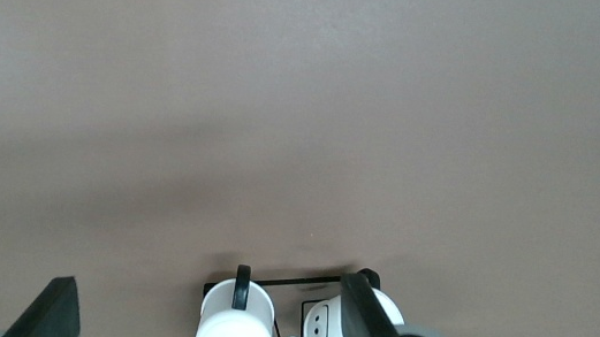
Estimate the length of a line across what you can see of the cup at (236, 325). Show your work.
Physical span ≈ 8.3 cm
Edge pixels: (200, 324), (271, 326)
Apparent span = √((271 − 200)² + (326 − 324)²) = 71 px
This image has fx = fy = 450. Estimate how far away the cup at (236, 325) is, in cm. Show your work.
Depth = focal length × physical span / apparent span = 450 × 8.3 / 71 = 52.6 cm
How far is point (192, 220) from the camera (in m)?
0.63
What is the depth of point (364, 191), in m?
0.62
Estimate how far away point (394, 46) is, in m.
0.58
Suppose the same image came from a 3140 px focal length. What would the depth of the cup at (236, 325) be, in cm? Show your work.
Depth = focal length × physical span / apparent span = 3140 × 8.3 / 71 = 367.1 cm
